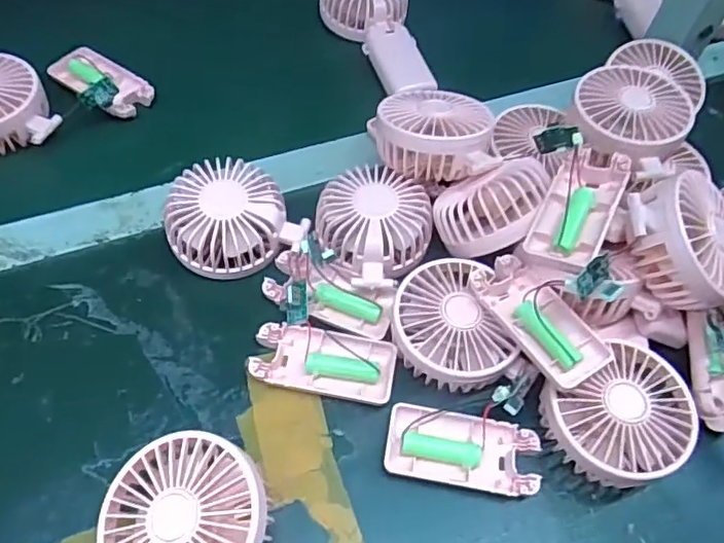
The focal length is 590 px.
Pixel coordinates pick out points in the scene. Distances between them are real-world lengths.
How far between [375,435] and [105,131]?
1.189ft

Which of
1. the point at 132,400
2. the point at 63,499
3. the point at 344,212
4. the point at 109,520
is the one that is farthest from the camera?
the point at 344,212

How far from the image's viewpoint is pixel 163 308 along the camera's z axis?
0.425 metres

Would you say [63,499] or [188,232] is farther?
[188,232]

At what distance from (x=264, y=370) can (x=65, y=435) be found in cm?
12.8

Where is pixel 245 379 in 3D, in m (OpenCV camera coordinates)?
(-0.078, 0.073, 0.399)

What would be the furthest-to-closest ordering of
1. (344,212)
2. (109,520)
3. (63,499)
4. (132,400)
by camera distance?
(344,212) → (132,400) → (63,499) → (109,520)

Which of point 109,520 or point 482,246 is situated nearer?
point 109,520

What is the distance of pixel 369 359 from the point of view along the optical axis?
401 millimetres

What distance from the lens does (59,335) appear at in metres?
0.408

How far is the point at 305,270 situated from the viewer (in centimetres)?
43.9

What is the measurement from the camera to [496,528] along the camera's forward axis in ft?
1.169

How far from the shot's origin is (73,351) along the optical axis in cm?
40.3

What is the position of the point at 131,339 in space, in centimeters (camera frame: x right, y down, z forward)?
(-15.9, 4.7, 41.0)

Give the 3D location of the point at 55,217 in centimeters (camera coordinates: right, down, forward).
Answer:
(-23.7, -4.2, 45.8)

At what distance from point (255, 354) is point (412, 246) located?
0.443 feet

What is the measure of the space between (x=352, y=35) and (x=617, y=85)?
260 millimetres

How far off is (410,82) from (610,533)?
1.309 feet

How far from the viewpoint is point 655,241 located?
367mm

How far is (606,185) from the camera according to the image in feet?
1.317

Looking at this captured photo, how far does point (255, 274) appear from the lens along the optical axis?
1.432 ft

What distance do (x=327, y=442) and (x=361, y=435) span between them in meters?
0.022

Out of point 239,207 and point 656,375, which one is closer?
point 656,375
